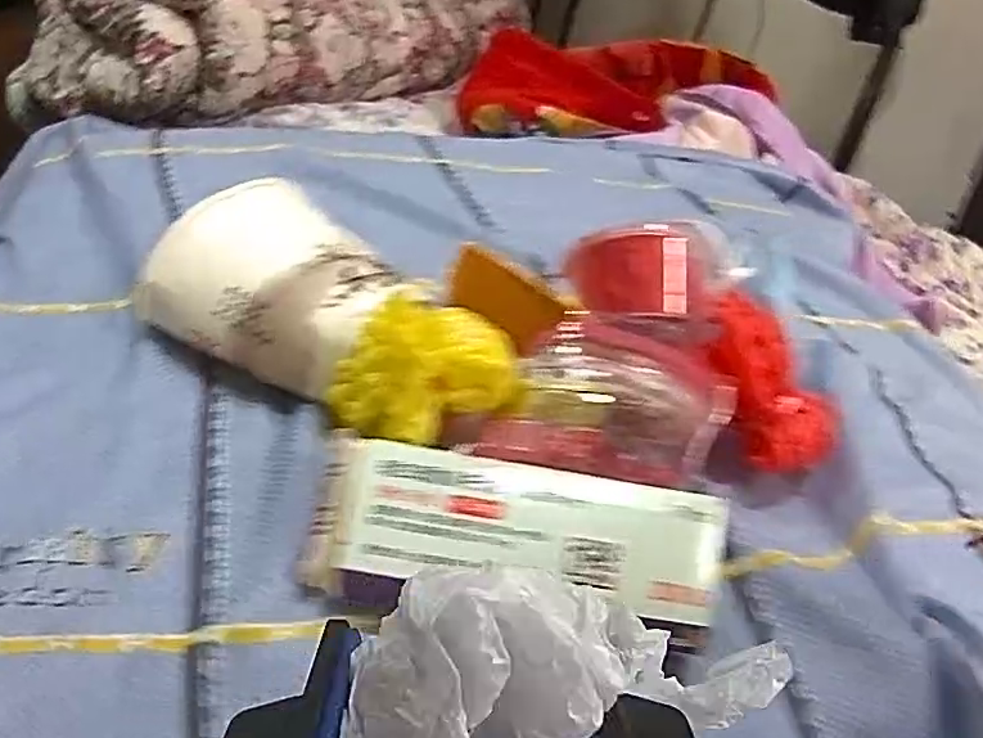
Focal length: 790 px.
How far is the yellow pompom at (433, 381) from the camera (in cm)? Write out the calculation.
Physical span ≈ 4.6 cm
Edges: (356, 343), (491, 410)
Span in pixels = √((491 − 356)² + (410 − 343)²) = 151 px
Depth = focal length × physical span / span in pixels = 790 × 4.6 / 151 = 24.1 cm
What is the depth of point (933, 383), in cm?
36.7
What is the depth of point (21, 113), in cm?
102.9
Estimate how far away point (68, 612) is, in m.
0.19
